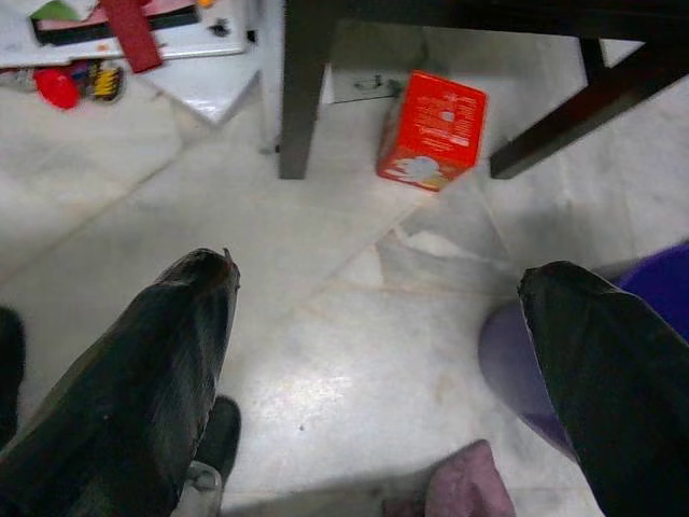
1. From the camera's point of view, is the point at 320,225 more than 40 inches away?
No.
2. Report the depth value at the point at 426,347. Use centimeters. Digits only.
66.3
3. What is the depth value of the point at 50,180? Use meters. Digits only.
0.589
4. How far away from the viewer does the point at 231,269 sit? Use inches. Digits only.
3.8
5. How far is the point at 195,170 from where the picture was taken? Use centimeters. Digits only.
62.2
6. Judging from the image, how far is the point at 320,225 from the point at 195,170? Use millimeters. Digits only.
193
